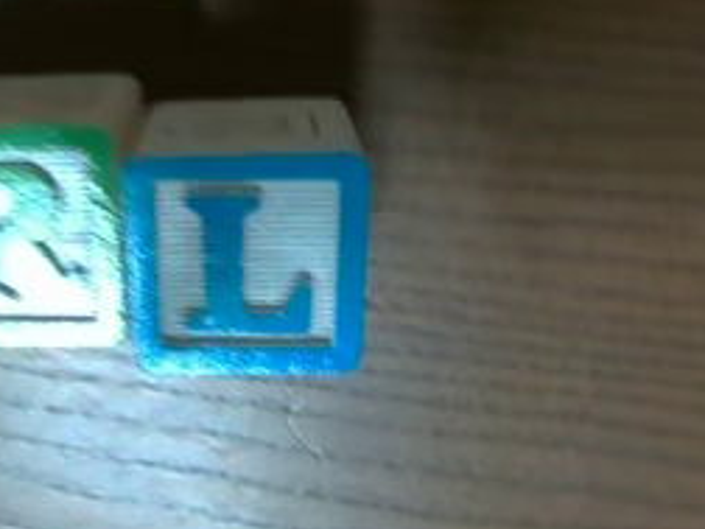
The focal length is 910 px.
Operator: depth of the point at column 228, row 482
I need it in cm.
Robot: ~16.3 cm
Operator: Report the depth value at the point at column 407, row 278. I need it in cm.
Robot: ~15.1 cm
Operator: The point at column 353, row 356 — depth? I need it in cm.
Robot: ~12.0 cm
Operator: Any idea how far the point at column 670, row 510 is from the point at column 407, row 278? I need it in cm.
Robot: ~7.0 cm
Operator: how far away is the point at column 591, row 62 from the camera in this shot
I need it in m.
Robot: ~0.141 m
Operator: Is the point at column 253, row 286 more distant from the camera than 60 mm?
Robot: Yep
